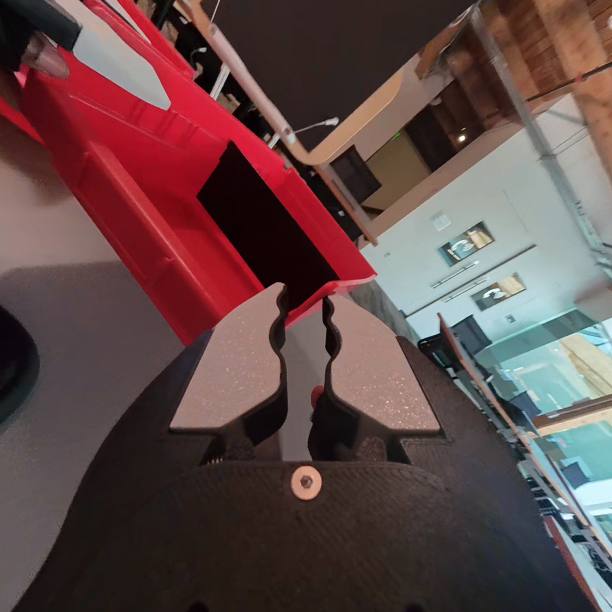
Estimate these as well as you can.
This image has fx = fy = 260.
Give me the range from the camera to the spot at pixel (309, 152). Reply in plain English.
About 19.1 inches.
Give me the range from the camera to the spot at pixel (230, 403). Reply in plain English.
About 2.7 inches.
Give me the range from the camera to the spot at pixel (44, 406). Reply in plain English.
About 6.3 inches.
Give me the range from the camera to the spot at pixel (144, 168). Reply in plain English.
About 8.7 inches.
